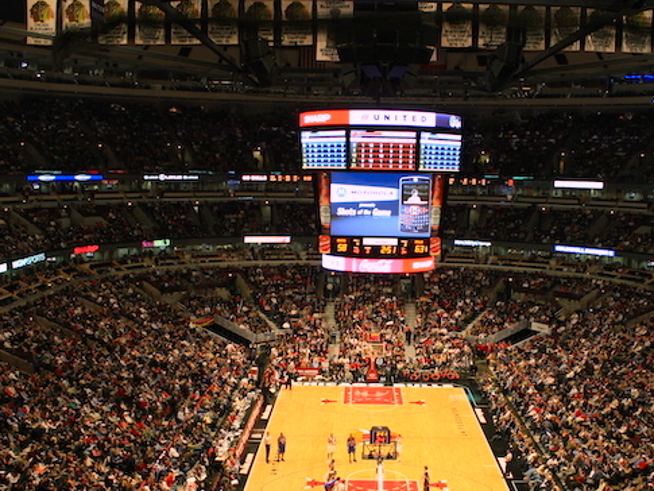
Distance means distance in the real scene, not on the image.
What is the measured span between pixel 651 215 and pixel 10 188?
3720cm

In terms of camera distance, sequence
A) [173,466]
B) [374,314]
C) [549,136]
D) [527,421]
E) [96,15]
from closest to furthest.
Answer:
1. [96,15]
2. [173,466]
3. [527,421]
4. [374,314]
5. [549,136]

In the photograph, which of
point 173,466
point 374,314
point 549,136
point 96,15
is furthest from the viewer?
point 549,136

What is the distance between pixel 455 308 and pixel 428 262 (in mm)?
11973

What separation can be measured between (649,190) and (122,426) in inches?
1361

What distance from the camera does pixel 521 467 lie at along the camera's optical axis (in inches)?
1097

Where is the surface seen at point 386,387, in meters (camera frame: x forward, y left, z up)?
(38.97, -2.90, -6.95)

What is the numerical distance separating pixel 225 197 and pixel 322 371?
58.5 ft

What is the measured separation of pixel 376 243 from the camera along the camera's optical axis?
114 ft

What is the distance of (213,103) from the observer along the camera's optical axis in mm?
58850

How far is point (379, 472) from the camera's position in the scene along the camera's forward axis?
27604 millimetres

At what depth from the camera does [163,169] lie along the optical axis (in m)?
53.0

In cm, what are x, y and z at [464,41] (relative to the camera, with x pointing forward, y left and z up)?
(2473, -421, 622)

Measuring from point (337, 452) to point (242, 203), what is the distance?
1113 inches

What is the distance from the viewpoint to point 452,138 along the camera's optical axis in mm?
34245

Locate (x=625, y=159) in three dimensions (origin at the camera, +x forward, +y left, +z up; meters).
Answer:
(50.86, -19.05, 5.48)

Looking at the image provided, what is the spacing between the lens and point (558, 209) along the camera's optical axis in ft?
171

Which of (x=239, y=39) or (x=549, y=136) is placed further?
(x=549, y=136)

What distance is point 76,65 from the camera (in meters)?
42.0

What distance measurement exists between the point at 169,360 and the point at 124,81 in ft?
70.2

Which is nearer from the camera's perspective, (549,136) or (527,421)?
(527,421)

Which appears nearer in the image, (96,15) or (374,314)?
(96,15)

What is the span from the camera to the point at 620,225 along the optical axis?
159 feet
